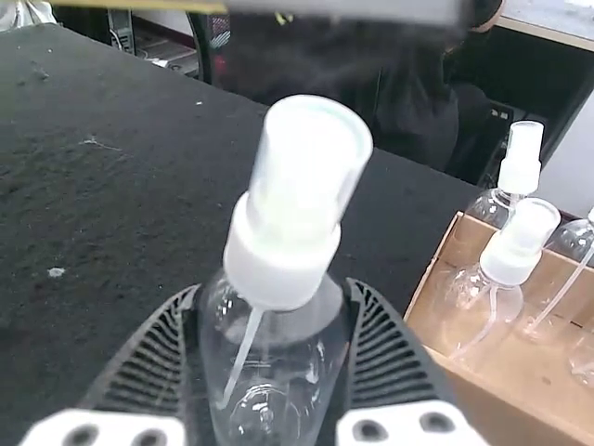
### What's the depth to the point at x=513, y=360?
Estimated at 29.9 cm.

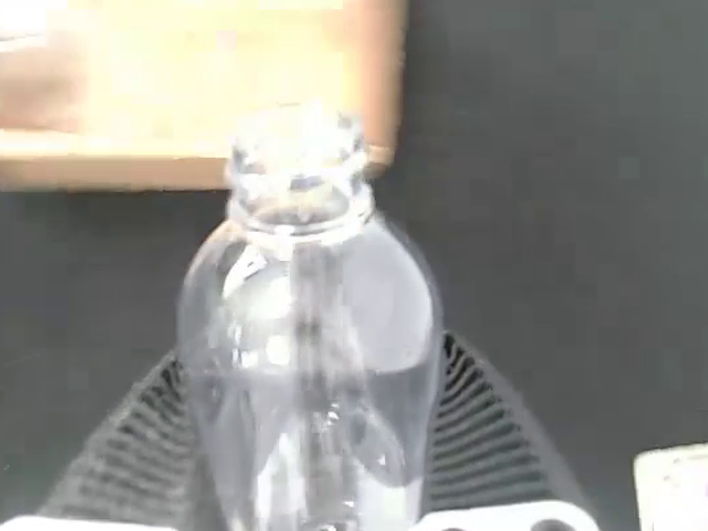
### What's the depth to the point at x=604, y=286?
Estimated at 32.4 cm.

